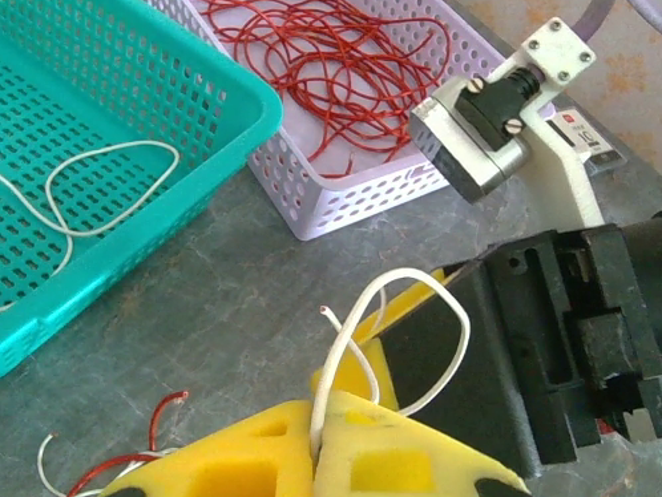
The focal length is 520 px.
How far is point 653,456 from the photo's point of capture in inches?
15.09

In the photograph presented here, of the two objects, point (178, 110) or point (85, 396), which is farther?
point (178, 110)

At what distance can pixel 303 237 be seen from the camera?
0.40 meters

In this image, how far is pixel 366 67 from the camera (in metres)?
0.55

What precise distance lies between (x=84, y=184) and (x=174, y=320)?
0.423 ft

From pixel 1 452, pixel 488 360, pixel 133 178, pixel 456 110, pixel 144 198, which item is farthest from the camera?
pixel 133 178

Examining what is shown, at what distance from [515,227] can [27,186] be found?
40.2 centimetres

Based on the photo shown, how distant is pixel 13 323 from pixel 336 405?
18.7cm

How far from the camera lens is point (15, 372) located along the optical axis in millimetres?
302

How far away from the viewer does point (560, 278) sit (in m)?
0.15

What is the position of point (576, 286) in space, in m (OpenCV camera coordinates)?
(0.072, 0.011, 0.155)

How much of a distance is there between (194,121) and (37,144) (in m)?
0.13

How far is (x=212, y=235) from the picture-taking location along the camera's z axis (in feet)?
1.28

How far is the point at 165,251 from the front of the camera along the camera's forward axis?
371 millimetres

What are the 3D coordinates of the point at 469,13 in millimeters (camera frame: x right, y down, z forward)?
(186, -314, 690)

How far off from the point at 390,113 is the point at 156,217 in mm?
309

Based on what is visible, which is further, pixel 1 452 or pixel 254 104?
pixel 254 104

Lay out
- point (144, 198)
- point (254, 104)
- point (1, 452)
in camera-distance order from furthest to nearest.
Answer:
point (144, 198) → point (254, 104) → point (1, 452)

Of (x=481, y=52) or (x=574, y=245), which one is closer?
(x=574, y=245)

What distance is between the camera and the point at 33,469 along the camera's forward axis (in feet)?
0.92

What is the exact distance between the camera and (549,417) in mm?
145

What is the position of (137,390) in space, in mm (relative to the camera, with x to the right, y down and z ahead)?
(-117, 85, 315)

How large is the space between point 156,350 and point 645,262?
0.27 meters
